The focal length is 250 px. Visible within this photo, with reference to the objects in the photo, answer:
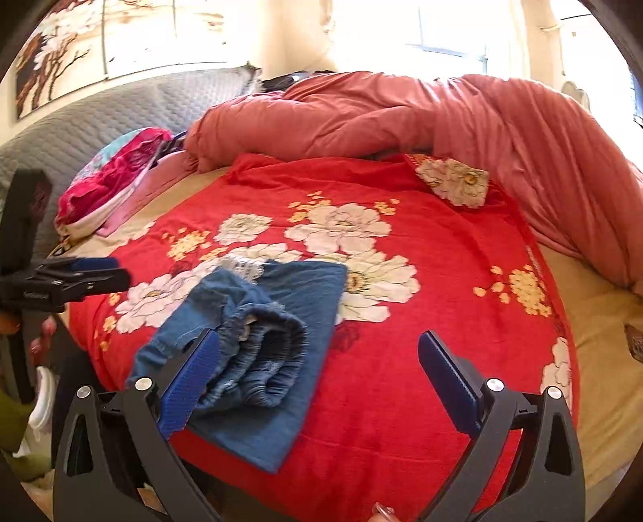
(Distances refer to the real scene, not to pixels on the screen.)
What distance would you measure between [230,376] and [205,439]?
76mm

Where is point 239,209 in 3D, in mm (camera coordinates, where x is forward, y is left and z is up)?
(523, 178, 122)

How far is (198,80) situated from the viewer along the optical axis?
3.781ft

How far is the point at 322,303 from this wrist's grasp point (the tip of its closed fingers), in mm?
123

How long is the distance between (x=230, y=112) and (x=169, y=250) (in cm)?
57.5

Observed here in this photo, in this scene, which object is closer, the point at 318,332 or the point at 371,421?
the point at 371,421

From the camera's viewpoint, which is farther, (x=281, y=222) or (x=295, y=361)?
(x=281, y=222)

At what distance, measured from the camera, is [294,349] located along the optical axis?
20.3 cm

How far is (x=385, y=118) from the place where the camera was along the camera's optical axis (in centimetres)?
49.1

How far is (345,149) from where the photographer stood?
574mm

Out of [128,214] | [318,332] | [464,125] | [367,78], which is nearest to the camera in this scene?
[318,332]

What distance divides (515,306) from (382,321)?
0.563 ft

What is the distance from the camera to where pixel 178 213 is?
52.8 centimetres

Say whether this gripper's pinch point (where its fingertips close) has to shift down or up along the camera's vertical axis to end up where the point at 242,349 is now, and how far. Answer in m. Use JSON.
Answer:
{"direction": "down", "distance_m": 0.032}

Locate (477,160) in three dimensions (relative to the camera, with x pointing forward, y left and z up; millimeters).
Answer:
(429, -349, 230)

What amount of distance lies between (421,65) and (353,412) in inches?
139.35

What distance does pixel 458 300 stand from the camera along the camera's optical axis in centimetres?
26.0

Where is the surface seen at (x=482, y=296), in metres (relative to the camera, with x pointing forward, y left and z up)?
(0.257, -0.204, -0.040)

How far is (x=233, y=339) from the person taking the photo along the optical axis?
0.178 meters

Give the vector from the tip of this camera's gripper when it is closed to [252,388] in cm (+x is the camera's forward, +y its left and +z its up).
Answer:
(3.5, 5.1, -5.7)

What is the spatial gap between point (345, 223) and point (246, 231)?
0.182 metres

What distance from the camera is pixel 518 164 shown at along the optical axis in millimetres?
361

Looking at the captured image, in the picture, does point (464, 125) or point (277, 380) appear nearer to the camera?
point (277, 380)

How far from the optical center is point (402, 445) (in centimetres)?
14.5

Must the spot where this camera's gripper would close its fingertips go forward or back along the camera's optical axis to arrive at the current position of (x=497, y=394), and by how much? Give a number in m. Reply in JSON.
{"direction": "back", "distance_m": 0.074}

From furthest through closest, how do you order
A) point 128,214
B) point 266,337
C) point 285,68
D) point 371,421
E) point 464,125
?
point 285,68 > point 128,214 > point 464,125 > point 266,337 > point 371,421

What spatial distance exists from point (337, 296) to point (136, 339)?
26.8 cm
